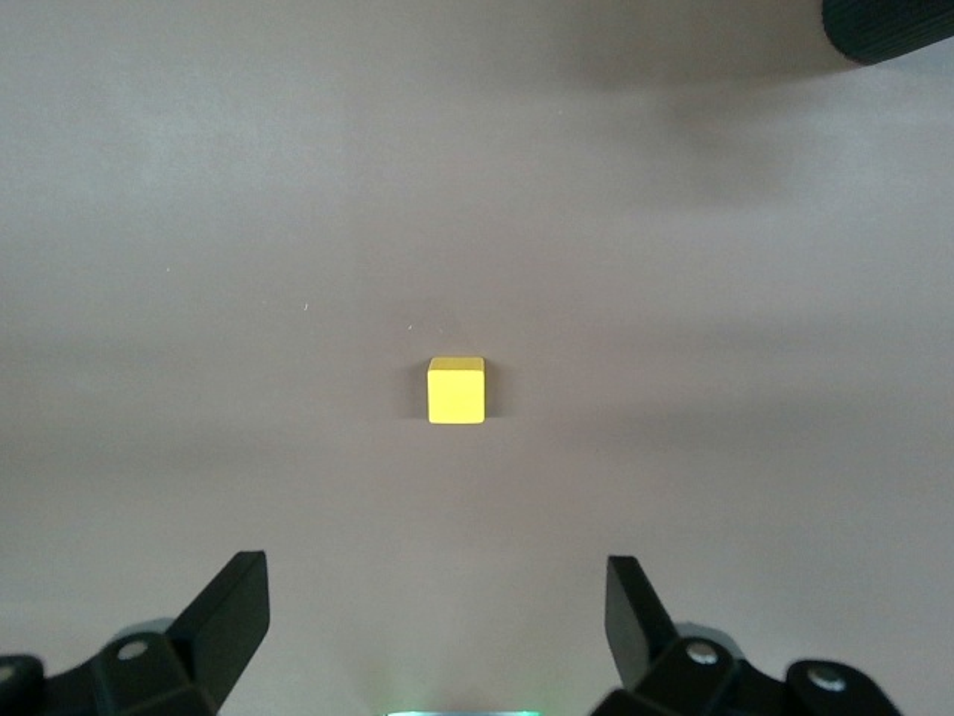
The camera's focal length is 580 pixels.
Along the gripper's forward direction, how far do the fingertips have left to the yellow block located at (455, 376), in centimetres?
33.8 centimetres
